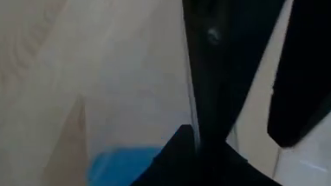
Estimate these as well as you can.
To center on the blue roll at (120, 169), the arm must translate left.
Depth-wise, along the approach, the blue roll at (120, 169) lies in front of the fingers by 3.9 inches.
